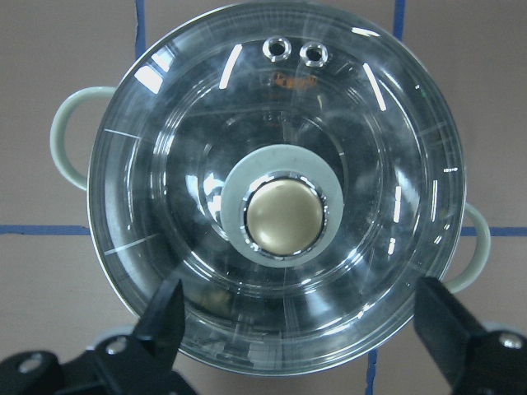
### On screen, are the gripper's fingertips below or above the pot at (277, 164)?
below

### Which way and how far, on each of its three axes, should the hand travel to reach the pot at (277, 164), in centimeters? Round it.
1 to the left / 5 up / 5 forward

